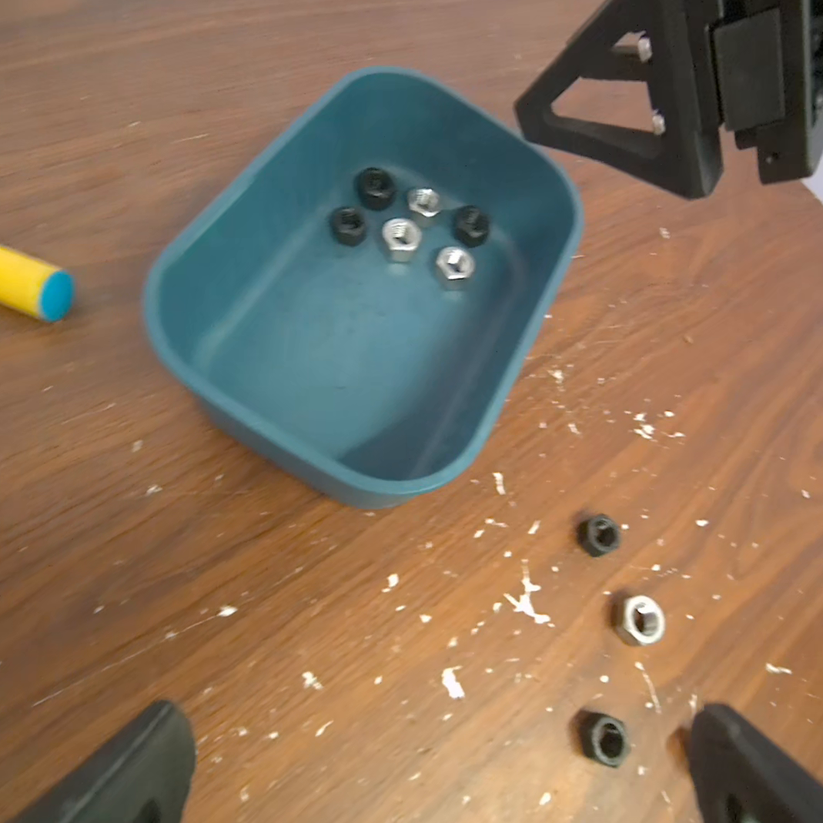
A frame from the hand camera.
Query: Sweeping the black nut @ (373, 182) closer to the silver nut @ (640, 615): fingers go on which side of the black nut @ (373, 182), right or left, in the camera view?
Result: left
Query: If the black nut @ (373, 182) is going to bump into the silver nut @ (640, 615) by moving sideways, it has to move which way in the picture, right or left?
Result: right
